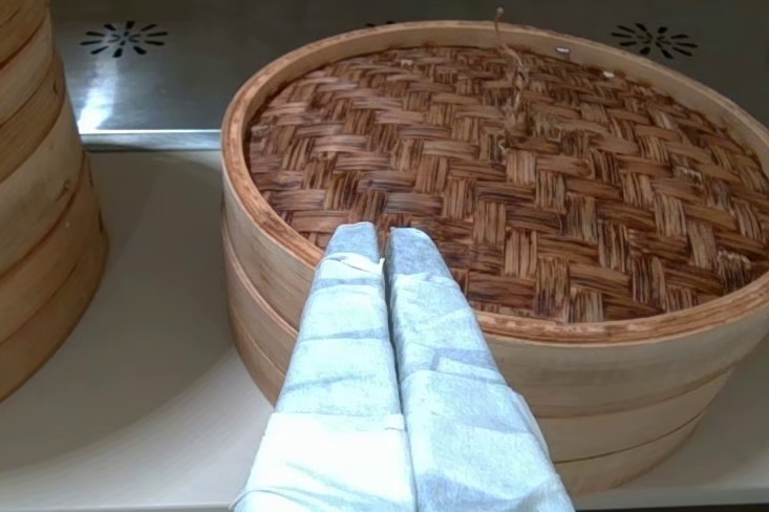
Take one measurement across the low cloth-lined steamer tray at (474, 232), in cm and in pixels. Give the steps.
True size ≈ 23.4 cm
Endpoints: (223, 152), (768, 326)
Size in pixels = √((768 − 223)² + (326 − 152)²) = 572 px
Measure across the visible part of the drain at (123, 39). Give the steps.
True size ≈ 7.4 cm
Endpoints: (81, 44), (166, 35)
Size in pixels = √((166 − 81)² + (44 − 35)²) = 85 px
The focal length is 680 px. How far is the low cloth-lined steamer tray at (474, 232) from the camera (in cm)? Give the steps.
Distance = focal length × true size ÷ size in pixels = 680 × 23.4 ÷ 572 = 27.8 cm
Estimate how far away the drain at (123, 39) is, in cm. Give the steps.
Distance = focal length × true size ÷ size in pixels = 680 × 7.4 ÷ 85 = 59.2 cm
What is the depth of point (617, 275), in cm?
26.2
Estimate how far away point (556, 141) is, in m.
0.320
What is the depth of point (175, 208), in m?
0.448
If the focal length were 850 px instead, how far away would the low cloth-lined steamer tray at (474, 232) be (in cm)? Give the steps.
Distance = focal length × true size ÷ size in pixels = 850 × 23.4 ÷ 572 = 34.8 cm
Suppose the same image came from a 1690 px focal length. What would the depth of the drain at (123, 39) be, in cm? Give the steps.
Distance = focal length × true size ÷ size in pixels = 1690 × 7.4 ÷ 85 = 147.1 cm
